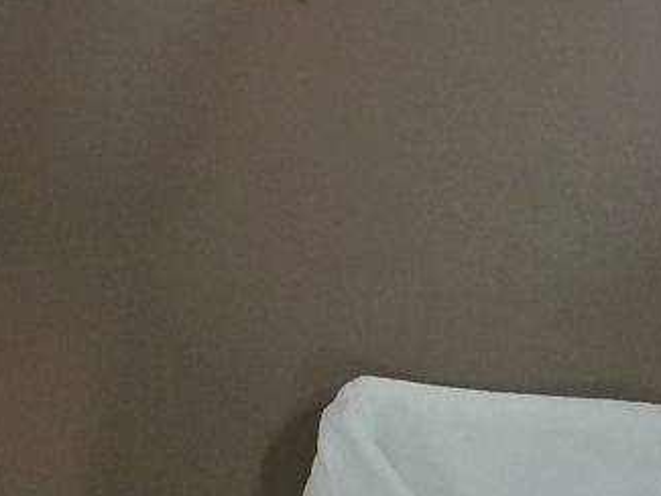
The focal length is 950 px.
- How far from the camera would you say point (328, 470) is?
a: 125.5 centimetres b: 27.6 centimetres c: 58.8 centimetres
- b
- How far from the camera would you say point (562, 86) is?
a: 17.4 centimetres b: 36.1 centimetres
- b
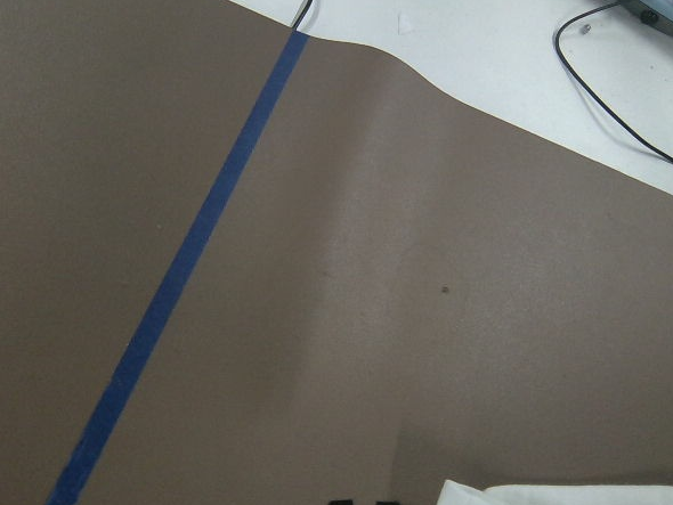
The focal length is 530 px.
- How far from the camera would you say point (275, 309) is?
a: 14.6 centimetres b: 40.0 centimetres c: 24.2 centimetres
- c
- How far from the camera would you say point (650, 421) is?
a: 26.4 centimetres b: 56.0 centimetres c: 5.9 centimetres d: 12.5 centimetres
- a
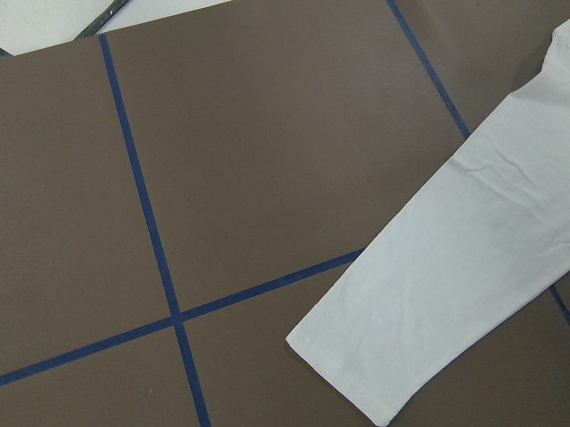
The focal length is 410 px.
- How far from the camera would you say point (477, 290) is?
a: 45.7 centimetres b: 28.5 centimetres
- a
- How far from the camera would you say point (492, 69) is?
a: 55.8 centimetres b: 92.5 centimetres
- a
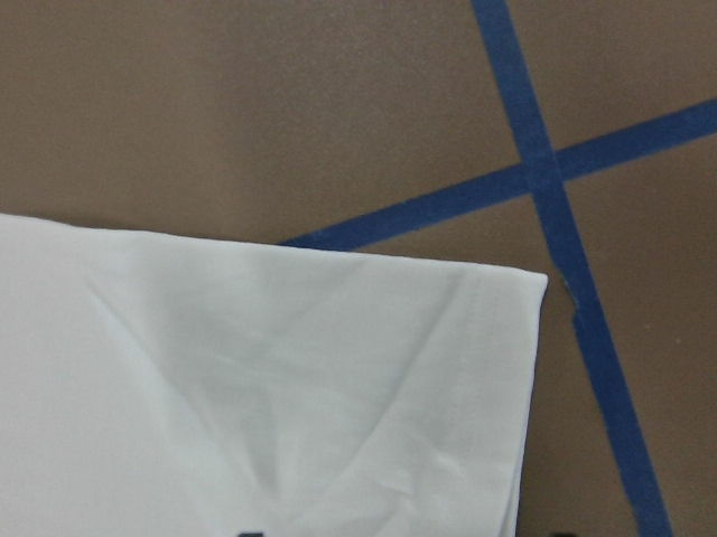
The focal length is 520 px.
- How far from the camera would you say point (37, 122) is?
a: 29.8 centimetres b: 12.0 centimetres c: 18.9 centimetres d: 7.6 centimetres
- c
- How far from the camera would you say point (264, 290) is?
a: 38.2 centimetres b: 17.6 centimetres
- b
